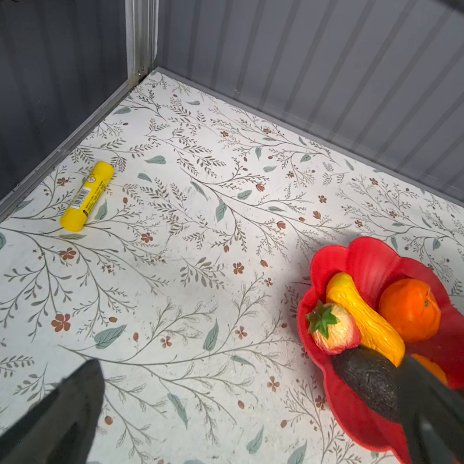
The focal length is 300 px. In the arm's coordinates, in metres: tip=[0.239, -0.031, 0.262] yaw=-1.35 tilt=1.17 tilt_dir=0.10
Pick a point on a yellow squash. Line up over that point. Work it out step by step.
Yellow squash: pixel (381, 338)
Going straight down, the gripper lands at: (176, 436)
Error right in the image ≈ 0.228 m
Error up in the image ≈ 0.088 m
Image right, in the arm's axes = (cos(yaw), sin(yaw)) = (cos(-1.35), sin(-1.35)) = (0.219, -0.976)
Image up, in the arm's axes = (-sin(yaw), cos(yaw)) = (0.976, 0.219)
Move = error right × image right + error up × image up = 0.228 × (0.219, -0.976) + 0.088 × (0.976, 0.219) = (0.136, -0.203) m
New position = tip + move = (0.239, -0.031) + (0.136, -0.203) = (0.375, -0.234) m
Distance to move = √(0.136² + (-0.203)²) = 0.244 m
Lined up to begin with (within 0.02 m)? 0.244 ≥ 0.02, so no
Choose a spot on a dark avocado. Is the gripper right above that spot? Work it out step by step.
Dark avocado: pixel (363, 367)
Going straight down, the gripper lands at: (176, 436)
Error right in the image ≈ 0.193 m
Error up in the image ≈ 0.057 m
Image right, in the arm's axes = (cos(yaw), sin(yaw)) = (cos(-1.35), sin(-1.35)) = (0.219, -0.976)
Image up, in the arm's axes = (-sin(yaw), cos(yaw)) = (0.976, 0.219)
Move = error right × image right + error up × image up = 0.193 × (0.219, -0.976) + 0.057 × (0.976, 0.219) = (0.098, -0.176) m
New position = tip + move = (0.239, -0.031) + (0.098, -0.176) = (0.337, -0.207) m
Distance to move = √(0.098² + (-0.176)²) = 0.201 m
Lined up (within 0.02 m)? 0.201 ≥ 0.02, so no
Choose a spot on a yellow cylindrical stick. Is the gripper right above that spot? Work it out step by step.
Yellow cylindrical stick: pixel (83, 203)
Going straight down, the gripper lands at: (176, 436)
Error right in the image ≈ -0.147 m
Error up in the image ≈ 0.216 m
Image right, in the arm's axes = (cos(yaw), sin(yaw)) = (cos(-1.35), sin(-1.35)) = (0.219, -0.976)
Image up, in the arm's axes = (-sin(yaw), cos(yaw)) = (0.976, 0.219)
Move = error right × image right + error up × image up = -0.147 × (0.219, -0.976) + 0.216 × (0.976, 0.219) = (0.179, 0.191) m
New position = tip + move = (0.239, -0.031) + (0.179, 0.191) = (0.418, 0.160) m
Distance to move = √(0.179² + 0.191²) = 0.262 m
Lined up (within 0.02 m)? 0.262 ≥ 0.02, so no
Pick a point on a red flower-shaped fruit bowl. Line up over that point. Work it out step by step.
Red flower-shaped fruit bowl: pixel (372, 263)
Going straight down, the gripper lands at: (176, 436)
Error right in the image ≈ 0.253 m
Error up in the image ≈ 0.191 m
Image right, in the arm's axes = (cos(yaw), sin(yaw)) = (cos(-1.35), sin(-1.35)) = (0.219, -0.976)
Image up, in the arm's axes = (-sin(yaw), cos(yaw)) = (0.976, 0.219)
Move = error right × image right + error up × image up = 0.253 × (0.219, -0.976) + 0.191 × (0.976, 0.219) = (0.242, -0.205) m
New position = tip + move = (0.239, -0.031) + (0.242, -0.205) = (0.481, -0.236) m
Distance to move = √(0.242² + (-0.205)²) = 0.317 m
Lined up to begin with (within 0.02 m)? 0.317 ≥ 0.02, so no
